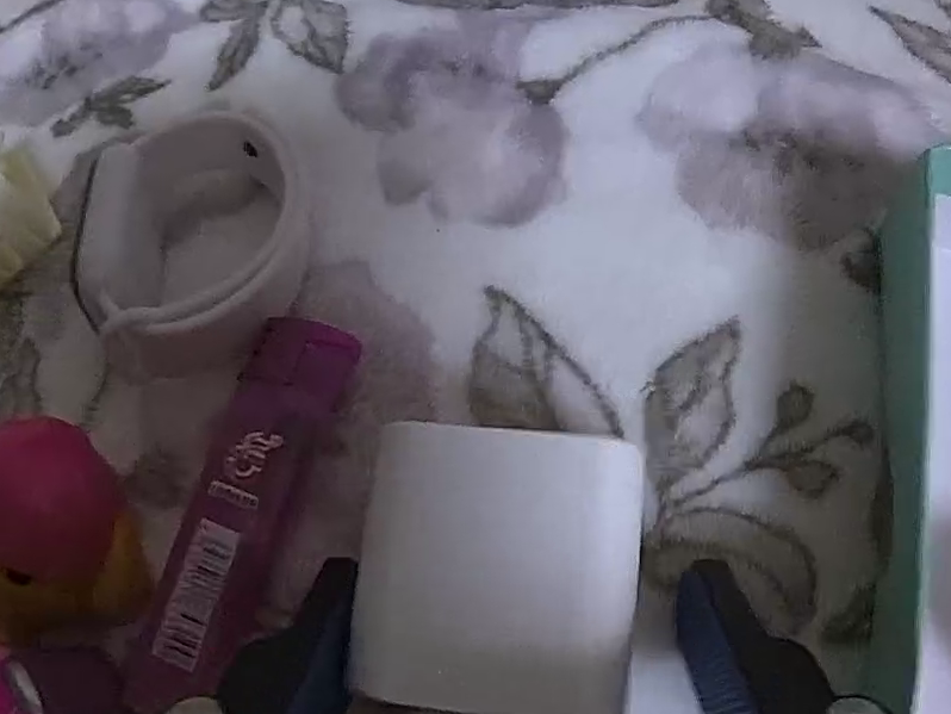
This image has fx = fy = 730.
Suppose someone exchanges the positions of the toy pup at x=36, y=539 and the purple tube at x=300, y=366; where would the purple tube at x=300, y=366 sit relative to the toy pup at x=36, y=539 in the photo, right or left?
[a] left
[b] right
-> a
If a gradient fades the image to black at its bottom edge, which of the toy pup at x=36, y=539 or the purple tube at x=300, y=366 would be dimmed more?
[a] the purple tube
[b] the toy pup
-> b
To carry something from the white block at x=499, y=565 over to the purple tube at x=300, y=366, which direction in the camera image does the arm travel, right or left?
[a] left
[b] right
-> a
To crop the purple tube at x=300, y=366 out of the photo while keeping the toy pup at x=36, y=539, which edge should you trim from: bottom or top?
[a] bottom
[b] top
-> b
